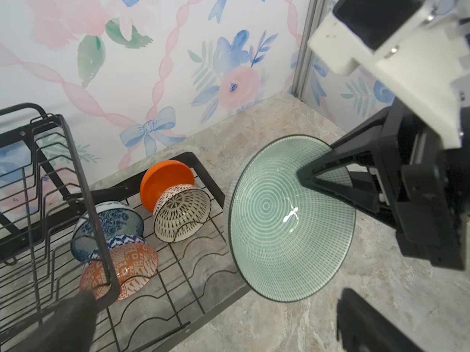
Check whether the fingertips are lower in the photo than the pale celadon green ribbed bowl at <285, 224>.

yes

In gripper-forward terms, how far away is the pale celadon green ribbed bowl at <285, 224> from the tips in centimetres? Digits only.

11.6

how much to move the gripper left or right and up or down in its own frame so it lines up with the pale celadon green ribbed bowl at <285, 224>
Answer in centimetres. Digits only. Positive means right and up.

[+6.5, -6.5]

